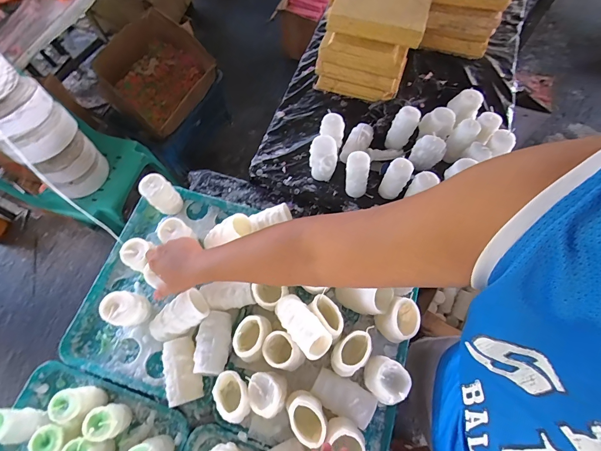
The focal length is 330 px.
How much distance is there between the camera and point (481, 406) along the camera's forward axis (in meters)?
0.395

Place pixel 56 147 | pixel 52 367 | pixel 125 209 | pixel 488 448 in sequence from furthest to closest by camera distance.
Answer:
pixel 125 209 → pixel 56 147 → pixel 52 367 → pixel 488 448

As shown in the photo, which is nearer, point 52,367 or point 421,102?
point 52,367

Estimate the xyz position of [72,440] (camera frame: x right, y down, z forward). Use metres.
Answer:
(-0.375, 0.353, 0.537)

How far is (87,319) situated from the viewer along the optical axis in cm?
70.9

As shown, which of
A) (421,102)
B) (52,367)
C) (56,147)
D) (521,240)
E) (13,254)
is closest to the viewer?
(521,240)

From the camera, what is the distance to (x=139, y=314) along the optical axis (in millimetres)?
646

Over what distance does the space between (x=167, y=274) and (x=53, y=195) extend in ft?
3.072

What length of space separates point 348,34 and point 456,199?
2.072 feet

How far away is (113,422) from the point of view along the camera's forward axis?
1.827ft

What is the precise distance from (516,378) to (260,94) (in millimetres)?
1903

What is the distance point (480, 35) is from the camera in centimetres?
90.3

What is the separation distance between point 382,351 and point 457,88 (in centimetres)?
72.2

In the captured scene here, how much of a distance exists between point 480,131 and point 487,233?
597 millimetres

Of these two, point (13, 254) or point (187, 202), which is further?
point (13, 254)

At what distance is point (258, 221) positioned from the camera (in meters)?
0.729

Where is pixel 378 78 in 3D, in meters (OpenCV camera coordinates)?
(0.194, -0.367, 0.814)

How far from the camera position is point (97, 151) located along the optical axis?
120.0 cm

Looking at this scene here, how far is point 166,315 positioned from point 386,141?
649 mm

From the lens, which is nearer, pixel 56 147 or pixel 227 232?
pixel 227 232

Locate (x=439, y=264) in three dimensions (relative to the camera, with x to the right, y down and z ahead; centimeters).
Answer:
(12.0, 3.4, 28.4)

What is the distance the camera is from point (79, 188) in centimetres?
114.3

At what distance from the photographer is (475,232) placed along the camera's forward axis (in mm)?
250
